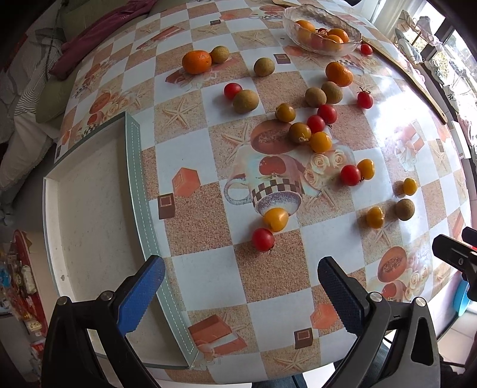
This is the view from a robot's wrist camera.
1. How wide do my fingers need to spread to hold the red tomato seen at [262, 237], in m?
0.020 m
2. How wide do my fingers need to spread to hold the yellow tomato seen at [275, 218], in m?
0.021 m
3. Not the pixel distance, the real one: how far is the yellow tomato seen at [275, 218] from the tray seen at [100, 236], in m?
0.208 m
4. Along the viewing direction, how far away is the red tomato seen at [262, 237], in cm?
15.6 cm
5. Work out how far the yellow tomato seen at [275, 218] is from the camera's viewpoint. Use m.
0.156 m
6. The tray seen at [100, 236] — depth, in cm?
17.9 cm
